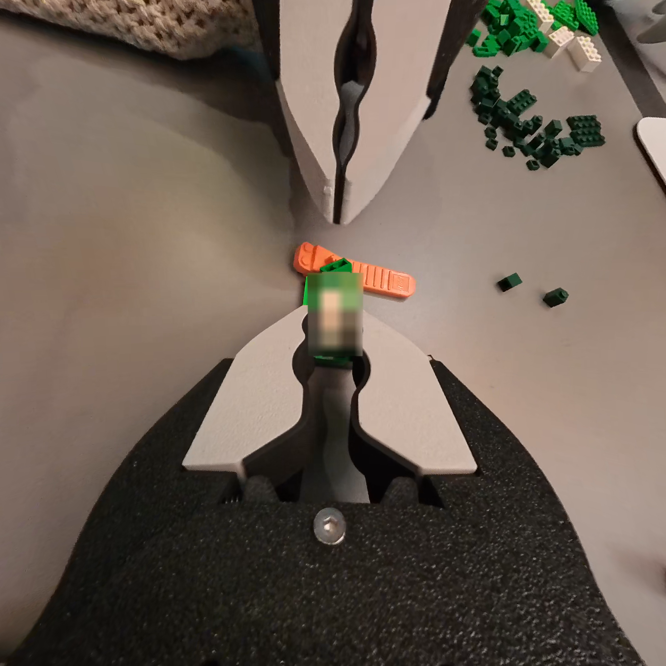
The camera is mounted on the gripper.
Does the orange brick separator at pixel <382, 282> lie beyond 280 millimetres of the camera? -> Nope.
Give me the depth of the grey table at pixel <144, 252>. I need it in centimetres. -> The depth is 14.6 centimetres.
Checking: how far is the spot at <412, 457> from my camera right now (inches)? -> Close to 2.6 inches.
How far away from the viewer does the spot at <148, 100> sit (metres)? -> Roughly 0.171 metres.
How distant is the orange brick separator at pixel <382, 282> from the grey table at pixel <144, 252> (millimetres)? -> About 129 millimetres.
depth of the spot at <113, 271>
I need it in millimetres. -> 140 millimetres from the camera.
